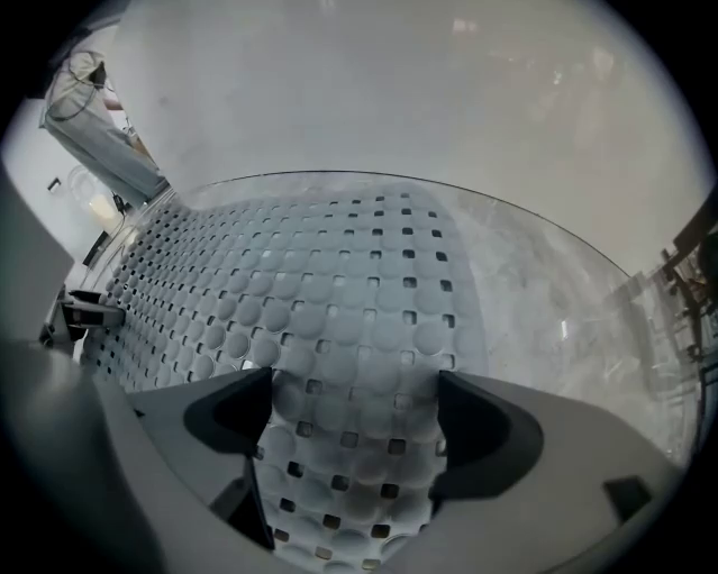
Looking at this photo, what's the depth of the spot at 330,434? A rough figure will do. Answer in a sentence.
The image puts the spot at 330,434 at a depth of 3 inches.
What's the distance from my viewpoint to the mat @ 335,280? A rough figure will do. Answer in a sentence.
Looking through the camera, the mat @ 335,280 is about 5 inches away.
Between the spot at 488,219 and the spot at 227,284, what's closest to the camera? Answer in a sentence.
When the spot at 488,219 and the spot at 227,284 are compared by distance to the camera, the closer is the spot at 227,284.
I need to know if the spot at 251,235 is closer than 4.1 inches to the camera. Return a boolean.
False
The spot at 403,282 — depth? A rough figure will do. Answer in a sentence.
The depth of the spot at 403,282 is 4 inches.
